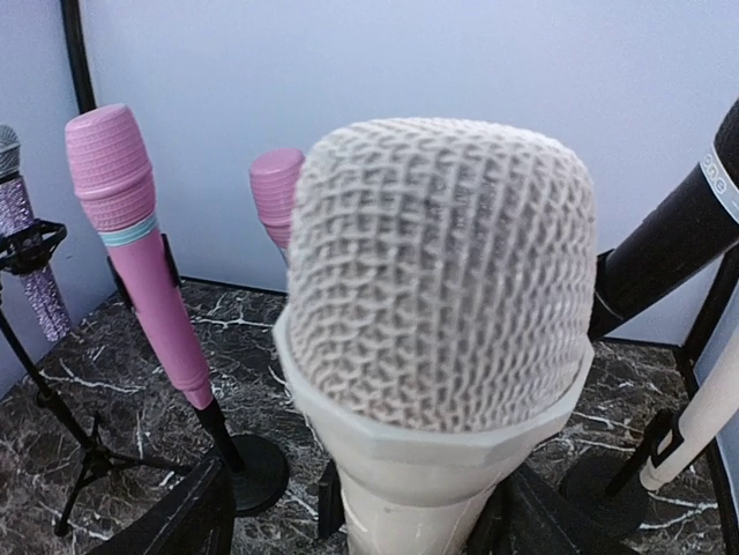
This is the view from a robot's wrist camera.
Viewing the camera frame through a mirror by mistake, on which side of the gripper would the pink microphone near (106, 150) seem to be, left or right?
Right
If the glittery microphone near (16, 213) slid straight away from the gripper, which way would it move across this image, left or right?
Left
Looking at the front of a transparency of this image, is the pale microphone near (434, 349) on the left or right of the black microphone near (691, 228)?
Left
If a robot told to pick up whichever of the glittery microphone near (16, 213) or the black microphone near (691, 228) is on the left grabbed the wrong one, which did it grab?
The black microphone
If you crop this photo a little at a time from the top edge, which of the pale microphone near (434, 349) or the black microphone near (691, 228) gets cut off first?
The black microphone
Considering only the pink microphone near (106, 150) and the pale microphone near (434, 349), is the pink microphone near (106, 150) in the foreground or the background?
The background
